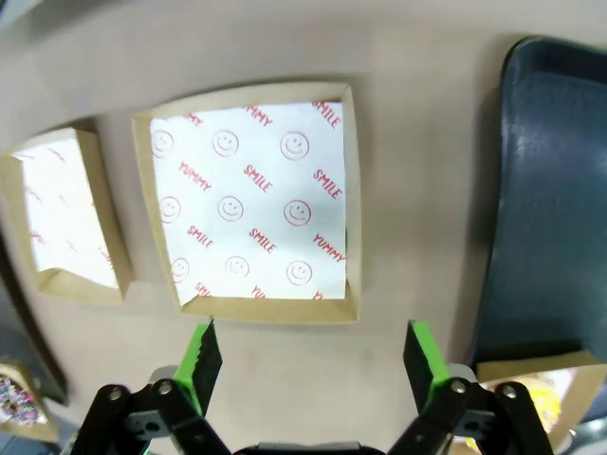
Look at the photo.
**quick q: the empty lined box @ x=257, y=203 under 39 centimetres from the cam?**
yep

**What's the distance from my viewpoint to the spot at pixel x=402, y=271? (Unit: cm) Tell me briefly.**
The distance from the camera to the spot at pixel x=402, y=271 is 22.7 centimetres.

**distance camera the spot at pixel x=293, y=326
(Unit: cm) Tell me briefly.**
Looking through the camera, the spot at pixel x=293, y=326 is about 25.9 centimetres away.

